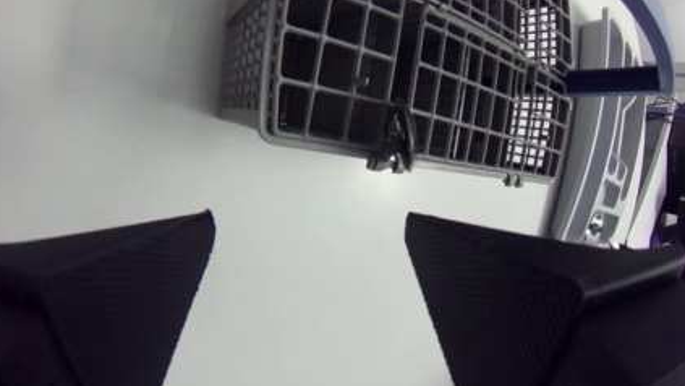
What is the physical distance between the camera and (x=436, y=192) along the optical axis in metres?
0.342

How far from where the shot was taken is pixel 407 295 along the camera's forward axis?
35.5cm

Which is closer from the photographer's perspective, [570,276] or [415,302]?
[570,276]

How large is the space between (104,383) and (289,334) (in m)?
0.259

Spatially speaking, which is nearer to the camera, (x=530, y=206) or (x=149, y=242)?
(x=149, y=242)

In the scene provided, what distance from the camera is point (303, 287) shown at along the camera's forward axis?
0.964 ft

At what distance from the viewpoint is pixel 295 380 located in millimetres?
315

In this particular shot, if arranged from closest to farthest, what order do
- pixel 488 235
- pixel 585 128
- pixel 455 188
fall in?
pixel 488 235 < pixel 455 188 < pixel 585 128

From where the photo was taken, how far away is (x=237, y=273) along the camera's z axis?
26.3 centimetres

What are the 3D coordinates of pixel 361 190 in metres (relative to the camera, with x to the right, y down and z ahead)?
(0.016, -0.002, 0.299)

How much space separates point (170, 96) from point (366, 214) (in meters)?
0.180

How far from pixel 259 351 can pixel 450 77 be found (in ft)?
0.844

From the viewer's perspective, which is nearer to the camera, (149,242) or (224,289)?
(149,242)

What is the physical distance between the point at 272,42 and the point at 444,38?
8.4 centimetres

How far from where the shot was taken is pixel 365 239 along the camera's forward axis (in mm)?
312

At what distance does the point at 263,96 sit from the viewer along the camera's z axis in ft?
0.410

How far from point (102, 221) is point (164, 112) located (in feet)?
0.282

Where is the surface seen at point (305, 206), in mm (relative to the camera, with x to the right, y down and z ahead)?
(-28, 11, 277)

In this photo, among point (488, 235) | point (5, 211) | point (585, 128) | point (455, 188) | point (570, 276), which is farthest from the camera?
point (585, 128)

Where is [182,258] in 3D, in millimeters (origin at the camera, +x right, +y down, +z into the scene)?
(-40, 18, 86)

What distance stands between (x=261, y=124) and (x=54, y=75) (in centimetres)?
16.4

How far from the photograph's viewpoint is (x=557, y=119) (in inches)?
9.00

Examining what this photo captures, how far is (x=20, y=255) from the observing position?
0.044 m
